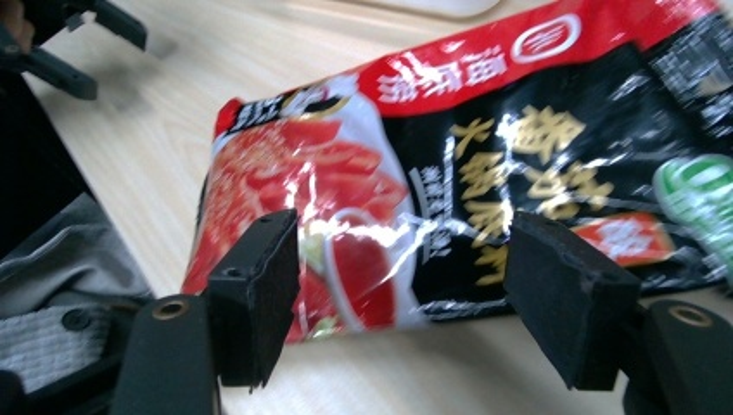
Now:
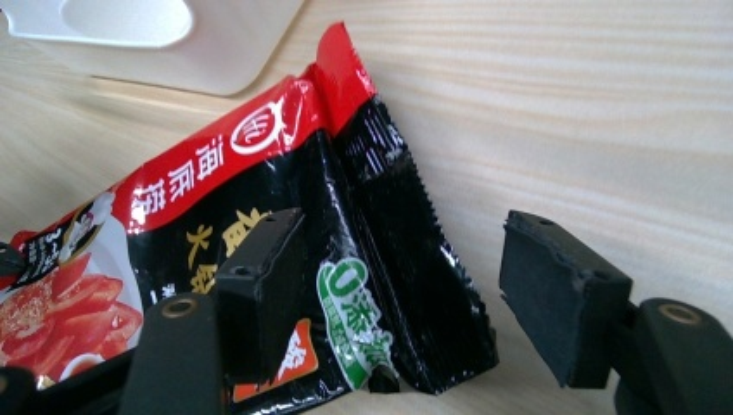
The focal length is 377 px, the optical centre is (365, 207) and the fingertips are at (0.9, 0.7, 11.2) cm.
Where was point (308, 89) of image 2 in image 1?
[609, 5]
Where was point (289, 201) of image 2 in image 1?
[594, 104]
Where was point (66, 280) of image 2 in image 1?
[306, 136]
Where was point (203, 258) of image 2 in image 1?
[480, 147]
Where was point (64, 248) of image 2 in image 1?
[287, 107]
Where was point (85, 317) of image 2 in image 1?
[347, 176]
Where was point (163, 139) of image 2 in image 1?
[374, 50]
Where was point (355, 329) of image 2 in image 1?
[730, 222]
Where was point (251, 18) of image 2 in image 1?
out of view
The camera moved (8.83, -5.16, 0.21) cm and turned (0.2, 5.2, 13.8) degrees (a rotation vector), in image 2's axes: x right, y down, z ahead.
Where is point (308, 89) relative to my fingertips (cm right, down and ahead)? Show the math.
In image 1: (609, 5)
Lens distortion: small
Without the rotation = (609, 5) rotated by (-0.2, -5.2, -13.8) degrees = (512, -30)
Shift in x = 512 − 308 = 204 px
Pixels from centre = 512 − 365 = 147 px
Depth = (focal length × move right − pixels from centre × move ahead) ÷ shift = (377 × 8.83 − 147 × 0.21) ÷ 204 = (3328.91 − 30.87) ÷ 204 = 3298.04 ÷ 204 = 16.2 cm
Right of the camera = (x − centre x) × depth ÷ focal length = (308 − 365) × 16.2 ÷ 377 = -2.4 cm
Down from the camera = (y − centre y) × depth ÷ focal length = (89 − 207) × 16.2 ÷ 377 = -5.1 cm
Offset = (right, down, depth) − fingertips = (-2.4, -5.1, 16.2) − (0.9, 0.7, 11.2) = (-3.3, -5.8, 5.0) cm
Would closing now pinch that exact spot? no
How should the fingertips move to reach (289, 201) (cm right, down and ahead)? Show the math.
In image 1: (594, 104)
Lens distortion: small
Without the rotation = (594, 104) rotated by (-0.2, -5.2, -13.8) degrees = (521, 65)
Shift in x = 521 − 289 = 232 px
Pixels from centre = 521 − 365 = 156 px
Depth = (focal length × move right − pixels from centre × move ahead) ÷ shift = (377 × 8.83 − 156 × 0.21) ÷ 232 = (3328.91 − 32.76) ÷ 232 = 3296.15 ÷ 232 = 14.2 cm
Right of the camera = (x − centre x) × depth ÷ focal length = (289 − 365) × 14.2 ÷ 377 = -2.9 cm
Down from the camera = (y − centre y) × depth ÷ focal length = (201 − 207) × 14.2 ÷ 377 = -0.2 cm
Offset = (right, down, depth) − fingertips = (-2.9, -0.2, 14.2) − (0.9, 0.7, 11.2) = (-3.8, -0.9, 3.0) cm
Would closing now pinch that exact spot? no
